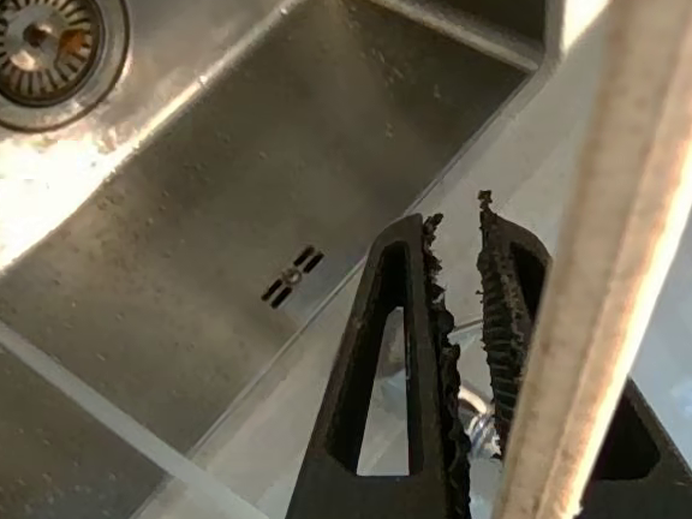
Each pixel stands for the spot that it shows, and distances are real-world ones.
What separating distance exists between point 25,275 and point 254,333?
0.553ft

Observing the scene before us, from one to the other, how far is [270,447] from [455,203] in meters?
0.211

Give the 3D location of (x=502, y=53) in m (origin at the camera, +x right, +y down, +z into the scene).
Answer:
(0.120, -0.158, 0.588)

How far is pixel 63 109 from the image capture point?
52.6 cm

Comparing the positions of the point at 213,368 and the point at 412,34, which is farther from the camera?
the point at 412,34

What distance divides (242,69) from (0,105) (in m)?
0.185

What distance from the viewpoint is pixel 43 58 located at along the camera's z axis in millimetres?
499

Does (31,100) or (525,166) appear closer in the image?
(31,100)

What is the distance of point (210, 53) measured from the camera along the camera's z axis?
59.5 centimetres

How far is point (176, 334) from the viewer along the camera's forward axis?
0.510 m

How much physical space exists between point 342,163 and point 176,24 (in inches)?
6.12

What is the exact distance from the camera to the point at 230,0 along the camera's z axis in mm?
587

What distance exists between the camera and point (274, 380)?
0.487 metres

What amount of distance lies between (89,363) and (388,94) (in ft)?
0.938

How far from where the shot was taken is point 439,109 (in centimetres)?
57.3

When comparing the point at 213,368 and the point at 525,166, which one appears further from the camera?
the point at 525,166

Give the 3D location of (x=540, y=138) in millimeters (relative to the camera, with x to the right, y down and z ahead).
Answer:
(155, -97, 612)

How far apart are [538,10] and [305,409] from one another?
0.325m

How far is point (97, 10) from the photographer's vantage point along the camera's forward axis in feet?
1.672

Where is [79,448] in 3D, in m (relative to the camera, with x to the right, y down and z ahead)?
(-0.164, 0.117, 0.482)

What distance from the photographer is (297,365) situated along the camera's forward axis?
1.610 ft
